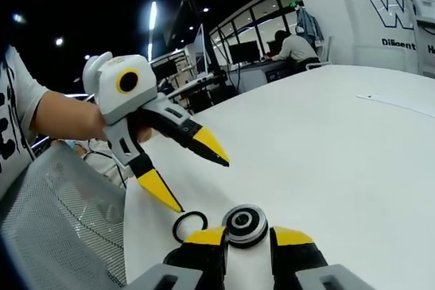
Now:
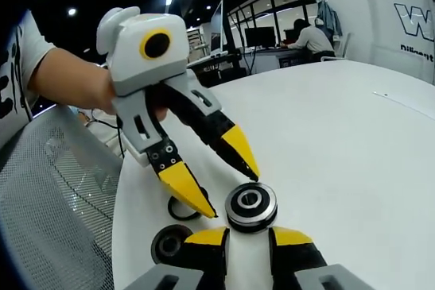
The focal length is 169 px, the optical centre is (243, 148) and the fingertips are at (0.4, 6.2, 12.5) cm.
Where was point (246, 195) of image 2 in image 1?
[238, 216]
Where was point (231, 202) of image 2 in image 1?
[226, 223]
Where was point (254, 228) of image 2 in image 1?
[248, 244]
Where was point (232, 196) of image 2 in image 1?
[227, 219]
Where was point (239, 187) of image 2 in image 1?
[232, 210]
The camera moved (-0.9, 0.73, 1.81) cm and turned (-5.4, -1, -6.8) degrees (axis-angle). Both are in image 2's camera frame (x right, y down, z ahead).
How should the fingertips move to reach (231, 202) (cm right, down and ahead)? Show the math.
Same point in image 1: (226, 223)
Lens distortion: small
Corrected for the turn = (226, 223) rotated by (5.4, 1, 6.8) degrees = (222, 202)
Shift in x = 222 - 231 = -9 px, too small to triangulate
Depth ≈ 13.3 cm
Right of the camera ≈ -1.1 cm
Down from the camera ≈ 4.4 cm
Offset = (right, down, depth) - fingertips = (-1.1, 4.4, 13.3) - (0.4, 6.2, 12.5) = (-1.5, -1.8, 0.8) cm
Between the fingers? maybe
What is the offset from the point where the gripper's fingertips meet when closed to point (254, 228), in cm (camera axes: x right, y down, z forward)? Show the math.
Same point in image 1: (248, 244)
Lens distortion: too large to triangulate
Depth ≈ 11.9 cm
Right of the camera ≈ 0.8 cm
Down from the camera ≈ 6.1 cm
Offset = (right, down, depth) - fingertips = (0.8, 6.1, 11.9) - (0.4, 6.2, 12.5) = (0.4, -0.1, -0.6) cm
Between the fingers? yes
